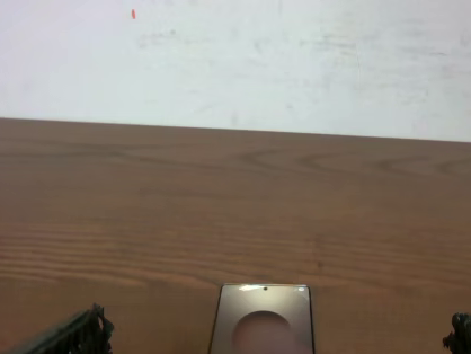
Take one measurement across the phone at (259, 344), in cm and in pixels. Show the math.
Actual span ≈ 7.7 cm
Edges: (211, 344), (313, 344)
Span in pixels = 313 - 211 = 102 px
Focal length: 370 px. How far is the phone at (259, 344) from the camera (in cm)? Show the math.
Distance from the camera = focal length * actual span / span in pixels = 370 * 7.7 / 102 = 27.9 cm
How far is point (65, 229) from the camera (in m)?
0.372
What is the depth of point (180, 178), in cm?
46.9
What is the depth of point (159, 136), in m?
0.569
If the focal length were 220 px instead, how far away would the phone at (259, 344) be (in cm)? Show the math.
Distance from the camera = focal length * actual span / span in pixels = 220 * 7.7 / 102 = 16.6 cm
